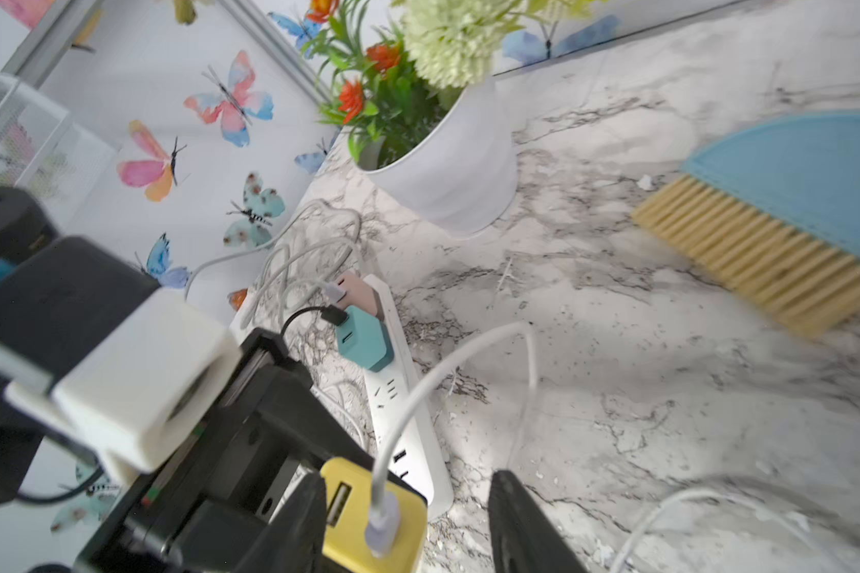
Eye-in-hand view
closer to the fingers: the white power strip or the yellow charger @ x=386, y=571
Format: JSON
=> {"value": "yellow charger"}
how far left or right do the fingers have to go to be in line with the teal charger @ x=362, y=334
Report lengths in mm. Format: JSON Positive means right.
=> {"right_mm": -30}
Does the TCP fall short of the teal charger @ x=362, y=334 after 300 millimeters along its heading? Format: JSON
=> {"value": false}
